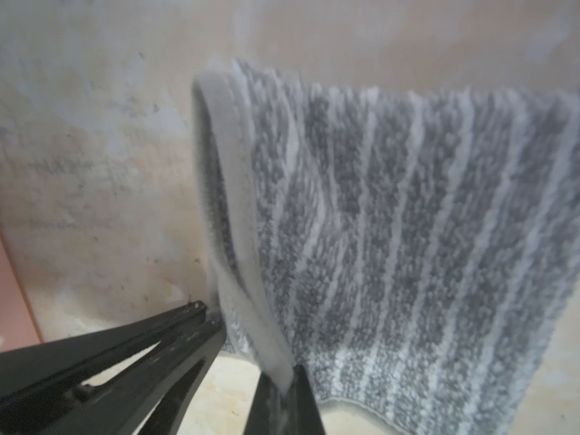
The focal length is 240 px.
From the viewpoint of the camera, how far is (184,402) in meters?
0.109

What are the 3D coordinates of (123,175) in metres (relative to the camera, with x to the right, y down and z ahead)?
(-0.085, -0.020, 0.127)

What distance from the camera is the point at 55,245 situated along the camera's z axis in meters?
0.152

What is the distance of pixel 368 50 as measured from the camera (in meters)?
0.088

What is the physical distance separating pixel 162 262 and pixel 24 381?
0.219 feet

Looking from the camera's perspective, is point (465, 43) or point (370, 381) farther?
point (370, 381)

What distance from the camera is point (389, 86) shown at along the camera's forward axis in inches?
3.51

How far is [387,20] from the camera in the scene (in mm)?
85

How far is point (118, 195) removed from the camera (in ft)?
0.429

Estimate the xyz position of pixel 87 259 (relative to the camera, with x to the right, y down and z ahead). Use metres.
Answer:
(-0.124, 0.024, 0.150)

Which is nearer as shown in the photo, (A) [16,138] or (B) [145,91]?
(B) [145,91]

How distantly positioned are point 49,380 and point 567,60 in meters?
0.193

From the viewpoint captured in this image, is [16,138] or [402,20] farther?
[16,138]

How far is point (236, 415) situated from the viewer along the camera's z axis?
0.161m

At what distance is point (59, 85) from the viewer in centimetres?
12.2

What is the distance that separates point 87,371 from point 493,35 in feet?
0.572

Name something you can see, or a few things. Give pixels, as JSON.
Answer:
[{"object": "dishcloth", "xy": [419, 226]}]
